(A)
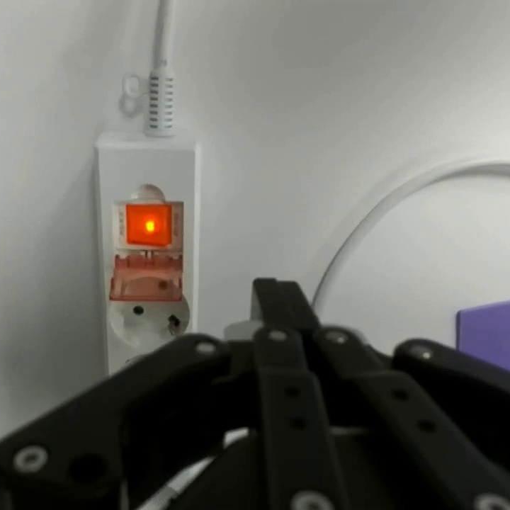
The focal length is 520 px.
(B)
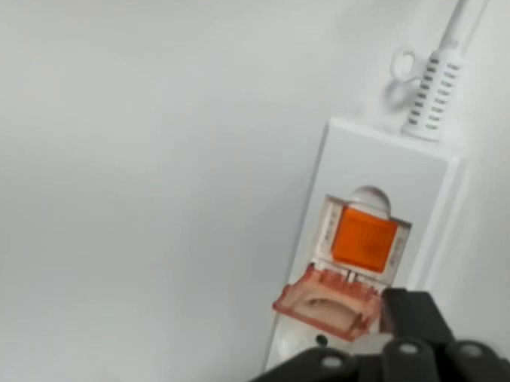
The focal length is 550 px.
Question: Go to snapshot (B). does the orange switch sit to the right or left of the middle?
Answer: right

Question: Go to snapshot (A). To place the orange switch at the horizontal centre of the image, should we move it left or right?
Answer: right

